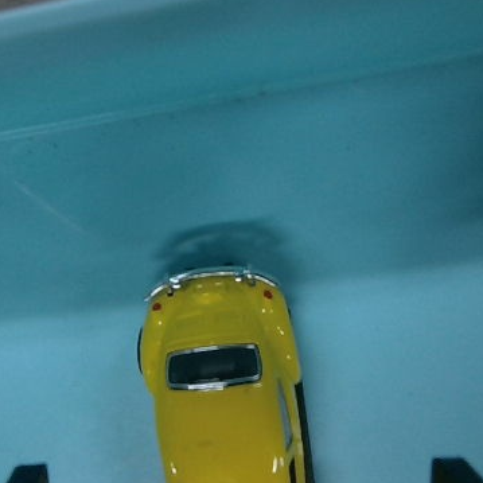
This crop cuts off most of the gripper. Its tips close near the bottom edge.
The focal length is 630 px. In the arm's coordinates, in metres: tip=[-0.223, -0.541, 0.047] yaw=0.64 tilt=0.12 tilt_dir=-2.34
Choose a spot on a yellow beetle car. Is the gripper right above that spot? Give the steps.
Yellow beetle car: pixel (218, 351)
Spot straight below the gripper: (237, 459)
Offset right in the image: about -0.005 m
Offset up in the image: about 0.029 m
Image right, in the arm's axes = (cos(yaw), sin(yaw)) = (cos(0.64), sin(0.64)) = (0.802, 0.597)
Image up, in the arm's axes = (-sin(yaw), cos(yaw)) = (-0.597, 0.802)
Move = offset right * image right + offset up * image up = -0.005 * (0.802, 0.597) + 0.029 * (-0.597, 0.802) = (-0.021, 0.020) m
Target = tip + move = (-0.223, -0.541) + (-0.021, 0.020) = (-0.244, -0.521) m
Length of the move = sqrt((-0.021)^2 + 0.020^2) = 0.029 m
Lined up (within 0.02 m)? 0.029 >= 0.02, so no
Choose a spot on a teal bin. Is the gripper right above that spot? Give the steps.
Teal bin: pixel (370, 116)
Spot straight below the gripper: (237, 459)
Offset right in the image: about 0.038 m
Offset up in the image: about 0.091 m
Image right, in the arm's axes = (cos(yaw), sin(yaw)) = (cos(0.64), sin(0.64)) = (0.802, 0.597)
Image up, in the arm's axes = (-sin(yaw), cos(yaw)) = (-0.597, 0.802)
Move = offset right * image right + offset up * image up = 0.038 * (0.802, 0.597) + 0.091 * (-0.597, 0.802) = (-0.024, 0.096) m
Target = tip + move = (-0.223, -0.541) + (-0.024, 0.096) = (-0.247, -0.445) m
Length of the move = sqrt((-0.024)^2 + 0.096^2) = 0.099 m
Lined up (within 0.02 m)? 0.099 >= 0.02, so no
